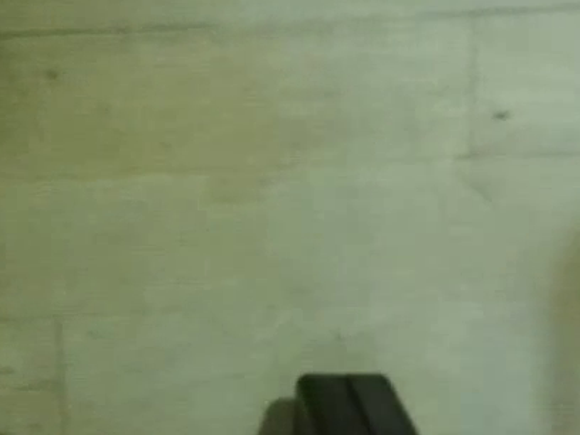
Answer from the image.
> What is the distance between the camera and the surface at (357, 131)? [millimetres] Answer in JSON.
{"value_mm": 177}
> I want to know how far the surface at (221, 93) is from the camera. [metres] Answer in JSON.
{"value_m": 0.174}
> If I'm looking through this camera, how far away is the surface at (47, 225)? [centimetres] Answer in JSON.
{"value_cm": 17.1}
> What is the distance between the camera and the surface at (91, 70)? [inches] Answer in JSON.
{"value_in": 6.8}
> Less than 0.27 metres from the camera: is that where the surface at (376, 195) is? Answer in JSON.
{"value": true}
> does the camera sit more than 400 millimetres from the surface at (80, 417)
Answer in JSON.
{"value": false}
